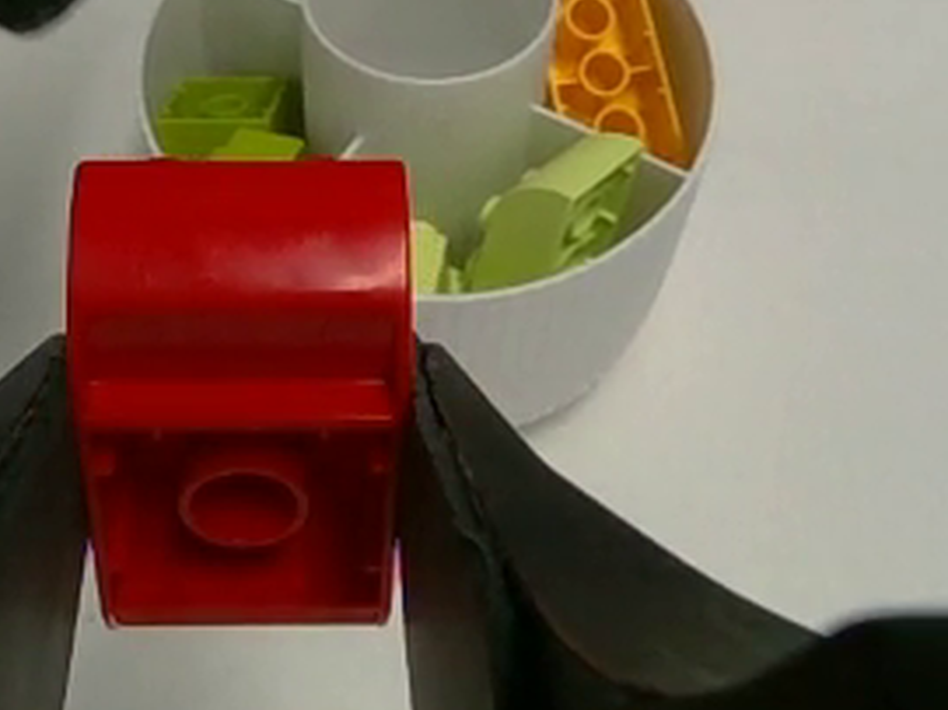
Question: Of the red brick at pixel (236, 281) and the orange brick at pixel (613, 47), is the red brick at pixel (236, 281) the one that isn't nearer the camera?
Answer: no

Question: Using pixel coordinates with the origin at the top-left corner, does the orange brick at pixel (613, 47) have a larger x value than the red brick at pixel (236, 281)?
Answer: yes

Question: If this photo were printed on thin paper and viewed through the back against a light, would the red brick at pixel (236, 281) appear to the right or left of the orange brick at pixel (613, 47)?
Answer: right

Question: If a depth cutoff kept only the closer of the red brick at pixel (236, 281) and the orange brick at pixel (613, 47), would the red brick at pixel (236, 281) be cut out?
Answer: no

